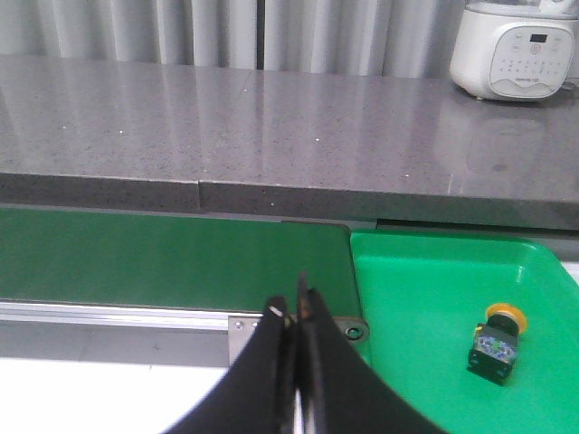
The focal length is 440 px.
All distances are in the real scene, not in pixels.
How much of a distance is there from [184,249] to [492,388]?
318 millimetres

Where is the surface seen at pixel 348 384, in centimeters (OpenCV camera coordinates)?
(1.0, 2.9, 7.3)

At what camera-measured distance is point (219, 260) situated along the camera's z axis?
440 millimetres

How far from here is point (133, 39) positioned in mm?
1071

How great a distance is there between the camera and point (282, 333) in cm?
9.1

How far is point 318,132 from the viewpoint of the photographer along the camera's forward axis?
71.1 centimetres

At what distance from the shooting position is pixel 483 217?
546 mm

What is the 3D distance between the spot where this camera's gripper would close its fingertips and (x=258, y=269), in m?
0.317

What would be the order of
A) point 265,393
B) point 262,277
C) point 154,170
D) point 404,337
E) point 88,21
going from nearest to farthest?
point 265,393 → point 262,277 → point 404,337 → point 154,170 → point 88,21

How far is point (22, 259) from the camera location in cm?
42.6

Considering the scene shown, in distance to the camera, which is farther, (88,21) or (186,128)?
(88,21)

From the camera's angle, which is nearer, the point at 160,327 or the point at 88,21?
the point at 160,327

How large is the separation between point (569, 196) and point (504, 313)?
204mm

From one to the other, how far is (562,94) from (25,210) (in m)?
1.077

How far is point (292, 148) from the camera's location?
0.647 m

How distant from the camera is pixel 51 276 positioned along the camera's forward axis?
408mm

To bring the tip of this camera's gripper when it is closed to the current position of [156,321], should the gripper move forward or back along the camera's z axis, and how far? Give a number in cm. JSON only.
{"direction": "forward", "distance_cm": 26.9}

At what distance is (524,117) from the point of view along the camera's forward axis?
2.738 ft

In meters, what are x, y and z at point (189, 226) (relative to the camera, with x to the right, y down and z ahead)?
(-0.107, 0.022, 0.488)

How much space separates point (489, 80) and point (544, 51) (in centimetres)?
10.1

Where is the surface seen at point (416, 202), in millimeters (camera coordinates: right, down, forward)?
(157, -5, 539)

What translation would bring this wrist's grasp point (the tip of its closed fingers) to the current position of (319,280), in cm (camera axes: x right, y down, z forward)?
(2.8, 3.8, 30.5)

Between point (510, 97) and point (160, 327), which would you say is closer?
point (160, 327)

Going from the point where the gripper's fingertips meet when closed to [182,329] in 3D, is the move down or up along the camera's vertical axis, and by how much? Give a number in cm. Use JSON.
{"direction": "down", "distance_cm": 7.6}

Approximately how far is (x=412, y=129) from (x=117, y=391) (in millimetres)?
581

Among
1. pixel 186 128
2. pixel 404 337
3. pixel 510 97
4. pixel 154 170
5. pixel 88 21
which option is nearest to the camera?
pixel 404 337

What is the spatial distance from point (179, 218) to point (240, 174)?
100 mm
